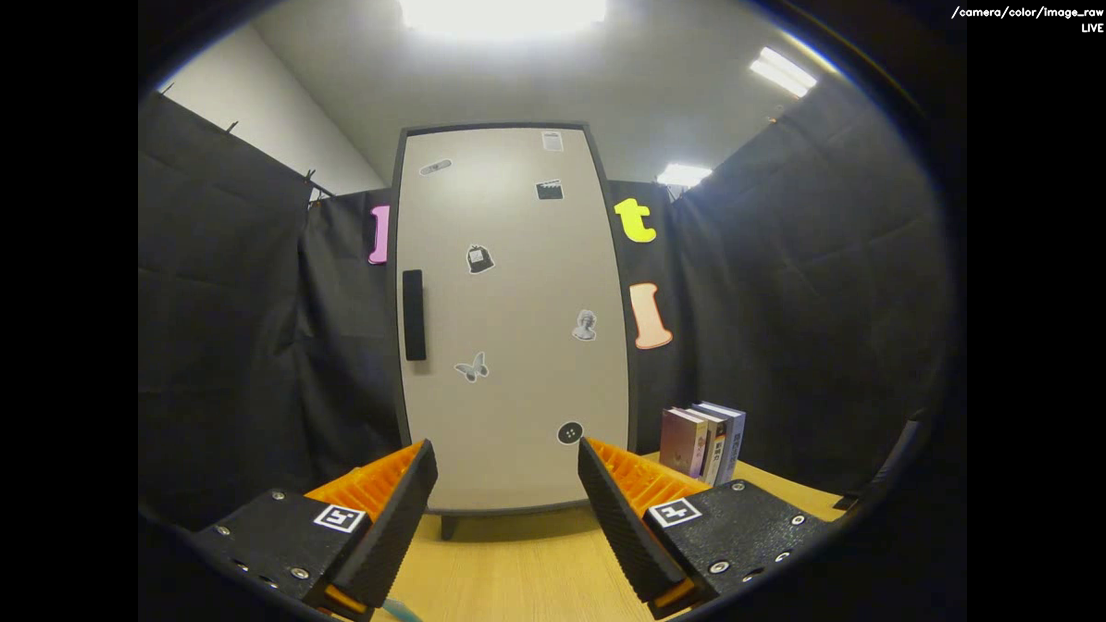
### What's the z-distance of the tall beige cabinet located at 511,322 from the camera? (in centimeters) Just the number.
43.4

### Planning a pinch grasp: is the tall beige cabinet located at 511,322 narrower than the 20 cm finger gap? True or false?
false

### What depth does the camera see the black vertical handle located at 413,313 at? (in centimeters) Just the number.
40.6

